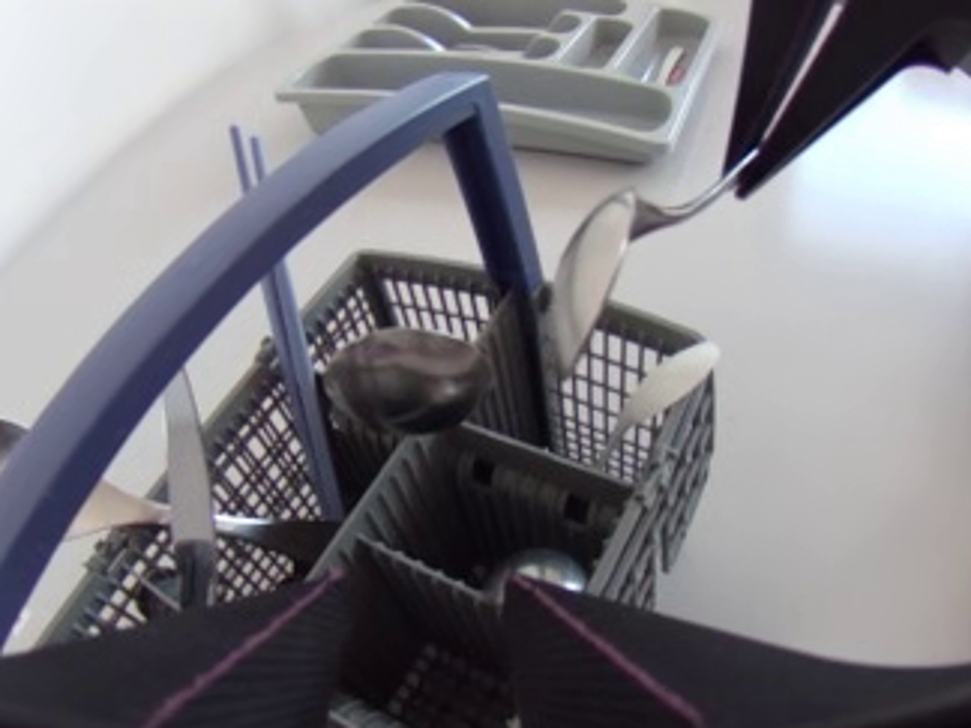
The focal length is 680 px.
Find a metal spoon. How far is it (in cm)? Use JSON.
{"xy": [406, 381], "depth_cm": 17.2}
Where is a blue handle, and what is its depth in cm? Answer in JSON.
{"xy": [439, 106], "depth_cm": 16.1}
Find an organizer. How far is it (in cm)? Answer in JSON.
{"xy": [552, 28], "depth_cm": 59.2}
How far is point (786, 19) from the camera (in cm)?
12.2
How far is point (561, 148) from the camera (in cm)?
48.9
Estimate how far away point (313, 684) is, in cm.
8.9
